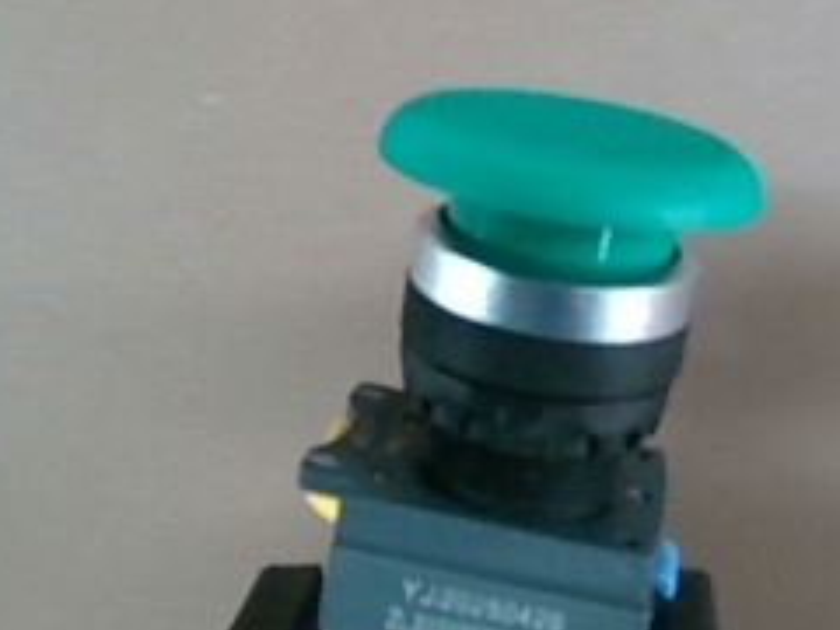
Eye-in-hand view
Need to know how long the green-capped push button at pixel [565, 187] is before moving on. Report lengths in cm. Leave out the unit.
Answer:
3.8
